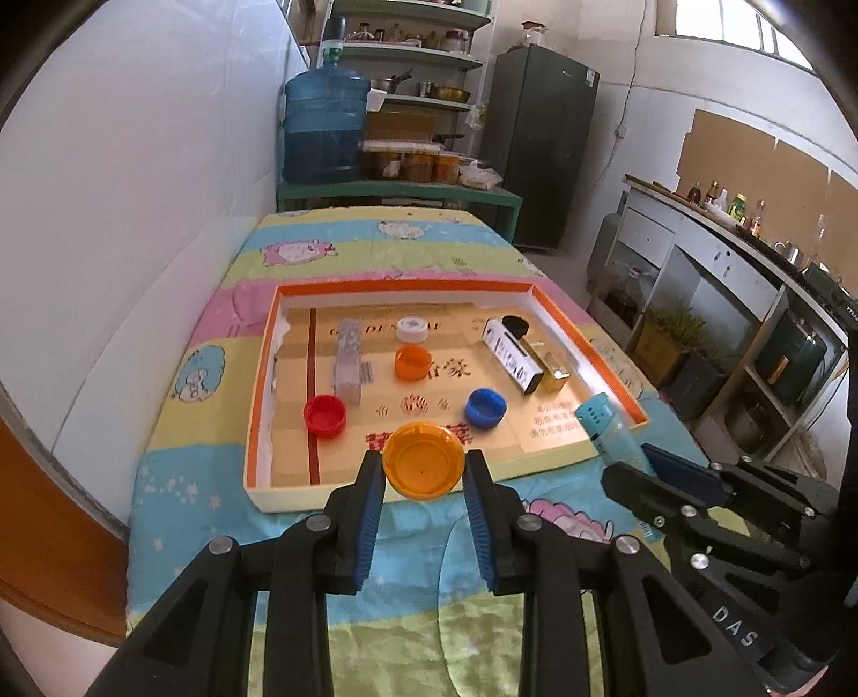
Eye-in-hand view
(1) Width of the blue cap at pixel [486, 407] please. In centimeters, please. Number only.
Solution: 3.1
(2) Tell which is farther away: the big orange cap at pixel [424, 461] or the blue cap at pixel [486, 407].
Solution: blue cap
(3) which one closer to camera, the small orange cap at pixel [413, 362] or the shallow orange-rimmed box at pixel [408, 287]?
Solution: small orange cap
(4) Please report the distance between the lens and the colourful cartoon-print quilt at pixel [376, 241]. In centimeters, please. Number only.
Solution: 51.3
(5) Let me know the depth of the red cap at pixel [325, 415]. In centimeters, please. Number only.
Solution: 23.0
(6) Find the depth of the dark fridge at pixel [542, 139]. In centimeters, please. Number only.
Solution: 157.6
